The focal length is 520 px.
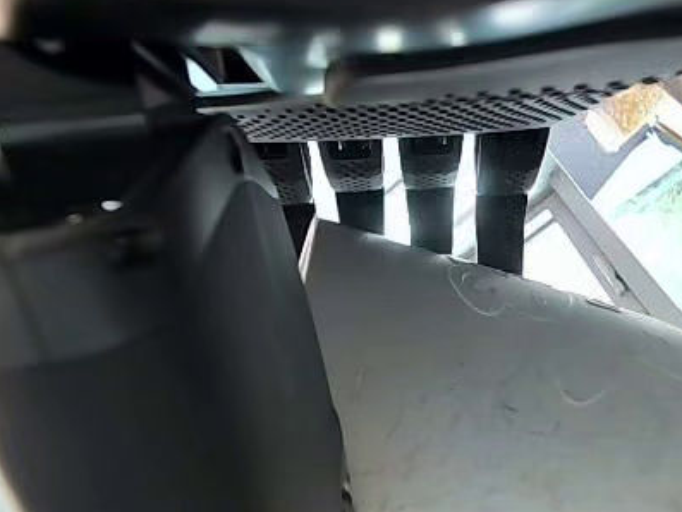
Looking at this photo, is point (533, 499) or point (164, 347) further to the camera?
point (533, 499)

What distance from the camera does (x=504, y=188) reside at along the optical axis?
0.390 feet

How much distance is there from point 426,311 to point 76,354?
0.215 ft

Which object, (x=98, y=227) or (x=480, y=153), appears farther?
(x=480, y=153)

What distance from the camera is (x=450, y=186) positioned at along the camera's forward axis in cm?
13.8

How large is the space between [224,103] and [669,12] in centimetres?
5.5

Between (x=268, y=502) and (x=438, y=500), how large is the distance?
49mm

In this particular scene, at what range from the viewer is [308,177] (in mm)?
121

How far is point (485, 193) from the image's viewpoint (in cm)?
12.4

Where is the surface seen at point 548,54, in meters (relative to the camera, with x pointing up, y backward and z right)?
(0.021, -0.051, 0.021)

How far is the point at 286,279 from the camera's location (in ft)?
0.212

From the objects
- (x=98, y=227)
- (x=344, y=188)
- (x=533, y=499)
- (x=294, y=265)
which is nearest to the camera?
(x=98, y=227)

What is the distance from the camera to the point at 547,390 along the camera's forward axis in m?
0.095

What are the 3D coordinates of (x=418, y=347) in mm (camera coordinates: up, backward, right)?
(-17, -94, 14)

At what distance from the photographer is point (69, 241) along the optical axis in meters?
0.041

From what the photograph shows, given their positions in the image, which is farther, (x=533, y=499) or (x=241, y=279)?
(x=533, y=499)

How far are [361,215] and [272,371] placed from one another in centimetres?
9.2

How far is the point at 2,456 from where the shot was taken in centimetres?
4.6

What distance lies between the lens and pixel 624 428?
9.6cm

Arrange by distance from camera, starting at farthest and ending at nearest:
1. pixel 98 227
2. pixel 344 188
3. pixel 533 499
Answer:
pixel 344 188
pixel 533 499
pixel 98 227

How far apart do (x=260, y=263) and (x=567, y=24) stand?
0.039m

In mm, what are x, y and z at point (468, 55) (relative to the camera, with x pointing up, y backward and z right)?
(20, -52, 13)
